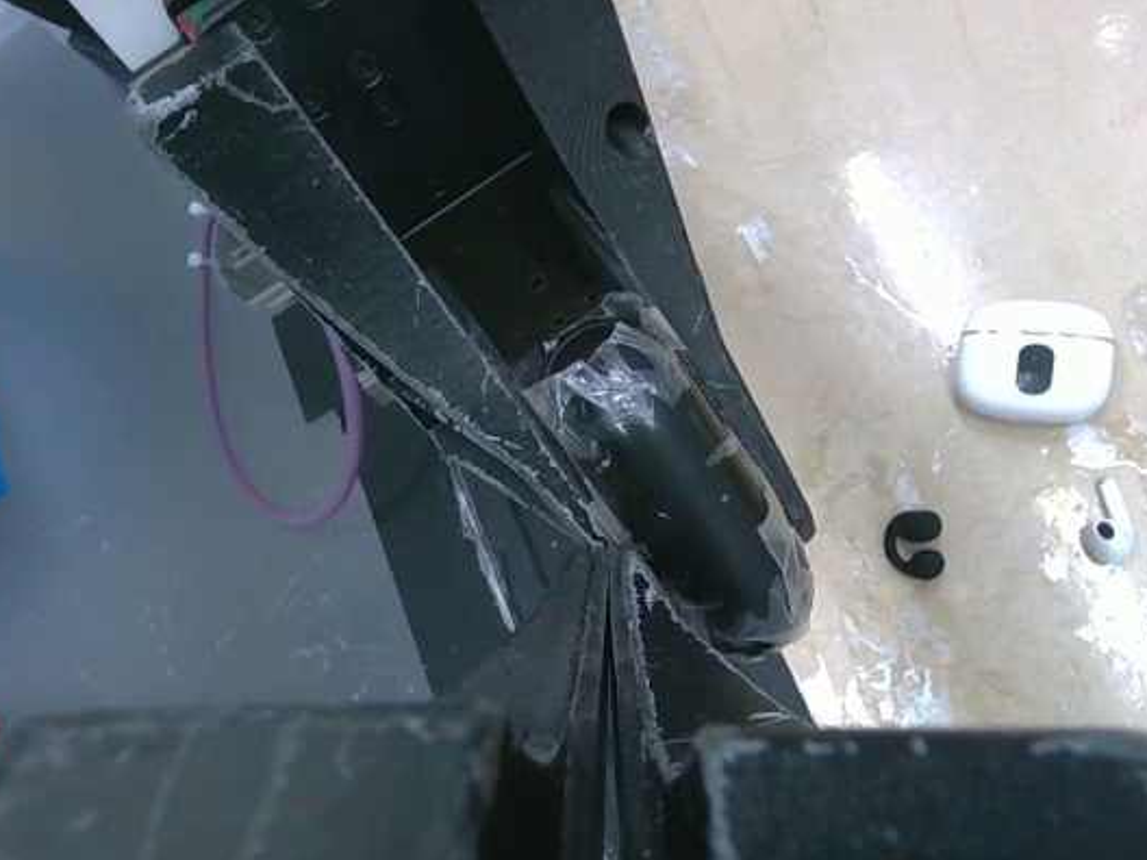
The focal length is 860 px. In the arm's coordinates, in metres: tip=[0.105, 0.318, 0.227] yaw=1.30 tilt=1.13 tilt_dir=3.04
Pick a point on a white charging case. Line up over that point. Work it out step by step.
White charging case: at (1032, 361)
Spot straight below the gripper: (790, 617)
Gap right in the picture ≈ 0.095 m
Gap up in the picture ≈ 0.089 m
Picture right, in the arm's axes = (cos(yaw), sin(yaw)) = (cos(1.30), sin(1.30)) = (0.267, 0.964)
Picture up, in the arm's axes = (-sin(yaw), cos(yaw)) = (-0.964, 0.267)
Move = gap right * picture right + gap up * picture up = 0.095 * (0.267, 0.964) + 0.089 * (-0.964, 0.267) = (-0.060, 0.115) m
New position = tip + move = (0.105, 0.318) + (-0.060, 0.115) = (0.045, 0.433) m
Distance to move = sqrt((-0.060)^2 + 0.115^2) = 0.130 m
Lined up already (within 0.02 m)? 0.130 >= 0.02, so no
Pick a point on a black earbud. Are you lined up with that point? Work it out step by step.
Black earbud: at (917, 526)
Spot straight below the gripper: (790, 617)
Gap right in the picture ≈ 0.050 m
Gap up in the picture ≈ 0.033 m
Picture right, in the arm's axes = (cos(yaw), sin(yaw)) = (cos(1.30), sin(1.30)) = (0.267, 0.964)
Picture up, in the arm's axes = (-sin(yaw), cos(yaw)) = (-0.964, 0.267)
Move = gap right * picture right + gap up * picture up = 0.050 * (0.267, 0.964) + 0.033 * (-0.964, 0.267) = (-0.018, 0.057) m
New position = tip + move = (0.105, 0.318) + (-0.018, 0.057) = (0.087, 0.375) m
Distance to move = sqrt((-0.018)^2 + 0.057^2) = 0.060 m
Lined up (within 0.02 m)? 0.060 >= 0.02, so no
